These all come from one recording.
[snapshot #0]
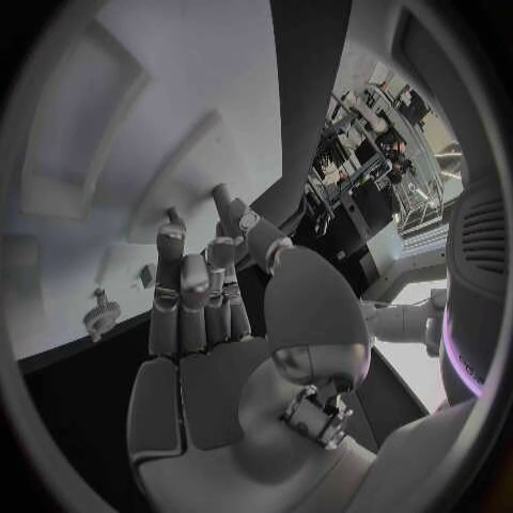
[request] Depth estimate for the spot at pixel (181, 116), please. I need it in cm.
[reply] 6.3 centimeters
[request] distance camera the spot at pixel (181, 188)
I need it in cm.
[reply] 10.8 centimeters
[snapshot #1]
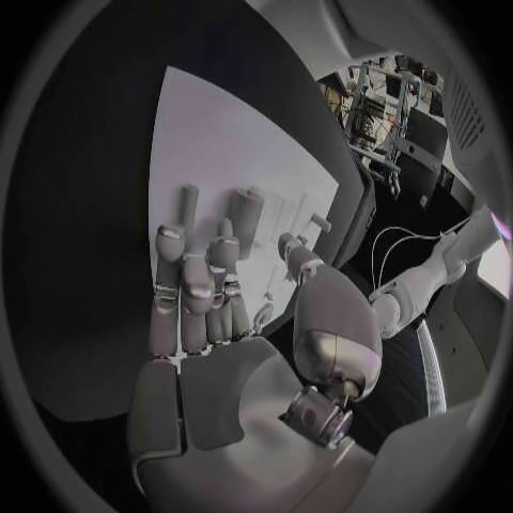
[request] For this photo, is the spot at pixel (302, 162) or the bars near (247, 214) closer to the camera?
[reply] The bars near (247, 214)
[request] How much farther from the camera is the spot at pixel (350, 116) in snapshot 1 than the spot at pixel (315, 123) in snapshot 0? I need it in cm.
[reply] 55.8 centimeters
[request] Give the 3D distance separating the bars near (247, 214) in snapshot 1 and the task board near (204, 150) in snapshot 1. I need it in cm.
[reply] 6.2 centimeters
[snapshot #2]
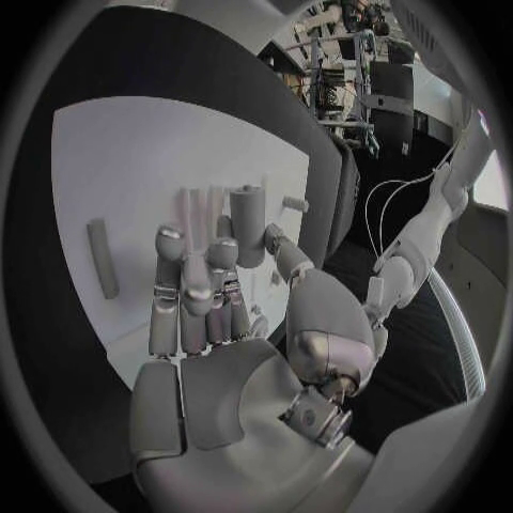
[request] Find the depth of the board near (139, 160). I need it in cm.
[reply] 8.2 centimeters
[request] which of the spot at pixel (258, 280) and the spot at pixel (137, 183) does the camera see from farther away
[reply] The spot at pixel (258, 280)
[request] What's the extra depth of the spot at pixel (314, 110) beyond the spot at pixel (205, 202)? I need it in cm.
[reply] 66.6 centimeters
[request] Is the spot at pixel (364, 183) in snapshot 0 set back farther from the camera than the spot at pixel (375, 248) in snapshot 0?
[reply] No
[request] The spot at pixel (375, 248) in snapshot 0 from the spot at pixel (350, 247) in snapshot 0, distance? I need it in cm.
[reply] 288.8 centimeters
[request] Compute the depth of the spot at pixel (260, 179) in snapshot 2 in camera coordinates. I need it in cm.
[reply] 18.3 centimeters
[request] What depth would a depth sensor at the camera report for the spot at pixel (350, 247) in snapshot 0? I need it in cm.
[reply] 98.6 centimeters
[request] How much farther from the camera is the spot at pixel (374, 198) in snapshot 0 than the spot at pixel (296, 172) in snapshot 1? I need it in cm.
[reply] 64.2 centimeters
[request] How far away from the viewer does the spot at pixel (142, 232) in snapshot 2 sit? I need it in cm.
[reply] 10.0 centimeters
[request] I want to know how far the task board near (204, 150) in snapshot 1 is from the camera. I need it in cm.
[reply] 10.9 centimeters
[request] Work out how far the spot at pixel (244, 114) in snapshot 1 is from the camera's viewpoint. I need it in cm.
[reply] 11.2 centimeters
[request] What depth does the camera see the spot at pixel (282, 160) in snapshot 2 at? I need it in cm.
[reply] 20.7 centimeters
